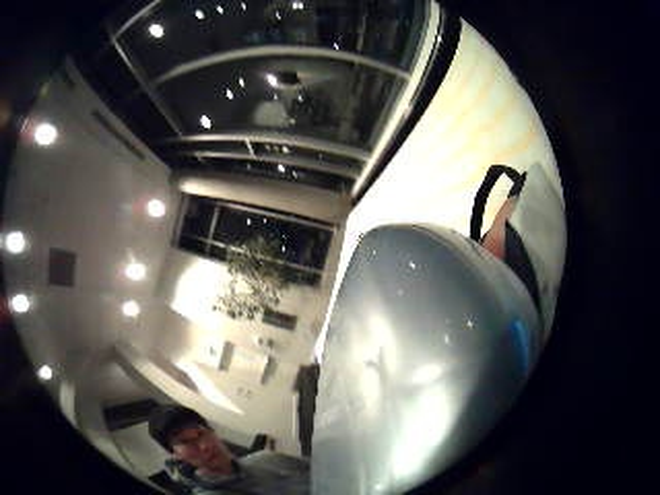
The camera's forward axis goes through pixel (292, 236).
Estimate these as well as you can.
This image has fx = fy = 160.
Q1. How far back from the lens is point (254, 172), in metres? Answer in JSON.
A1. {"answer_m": 3.16}

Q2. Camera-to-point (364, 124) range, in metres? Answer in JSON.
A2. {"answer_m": 1.65}

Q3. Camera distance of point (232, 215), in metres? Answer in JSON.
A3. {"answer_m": 3.78}

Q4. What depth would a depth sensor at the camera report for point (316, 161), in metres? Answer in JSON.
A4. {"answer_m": 2.36}

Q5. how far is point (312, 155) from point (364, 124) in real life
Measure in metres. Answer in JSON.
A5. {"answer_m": 0.91}

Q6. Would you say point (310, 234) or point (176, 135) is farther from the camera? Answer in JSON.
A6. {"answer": "point (310, 234)"}

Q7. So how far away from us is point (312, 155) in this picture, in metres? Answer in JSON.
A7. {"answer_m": 2.33}

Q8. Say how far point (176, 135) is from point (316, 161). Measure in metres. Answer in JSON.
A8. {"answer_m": 2.45}

